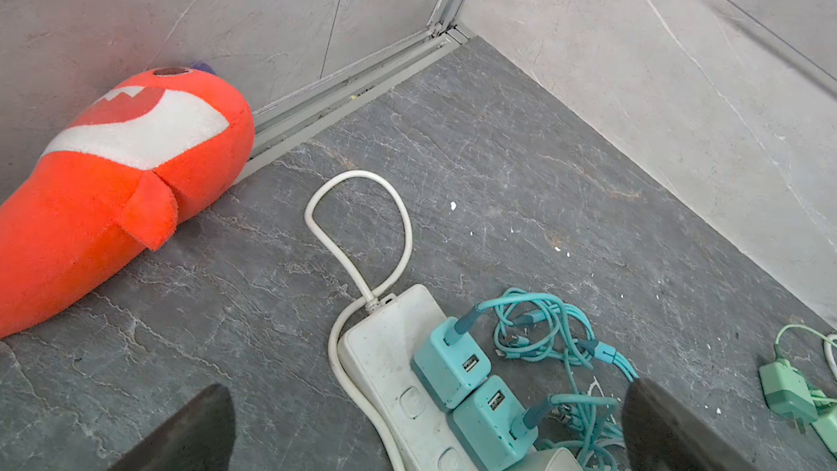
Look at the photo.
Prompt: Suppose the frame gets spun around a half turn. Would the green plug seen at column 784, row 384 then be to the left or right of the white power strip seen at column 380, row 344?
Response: left

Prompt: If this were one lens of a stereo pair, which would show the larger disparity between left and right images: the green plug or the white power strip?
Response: the white power strip

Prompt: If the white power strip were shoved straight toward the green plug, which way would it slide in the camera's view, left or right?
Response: right

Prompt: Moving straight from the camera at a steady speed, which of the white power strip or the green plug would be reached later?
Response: the green plug

